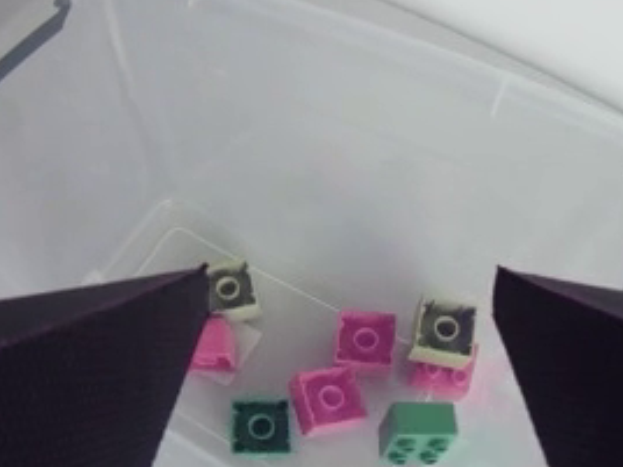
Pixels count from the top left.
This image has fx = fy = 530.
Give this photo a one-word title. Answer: Bricks
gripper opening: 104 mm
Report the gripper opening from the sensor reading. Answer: 104 mm
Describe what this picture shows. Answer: Two dark gripper fingers reach into a clear plastic bin holding a few pink, green and pale toy bricks.
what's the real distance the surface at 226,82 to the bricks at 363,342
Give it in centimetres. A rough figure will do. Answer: 16
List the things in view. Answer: toy bricks, clear plastic bin, gripper fingers
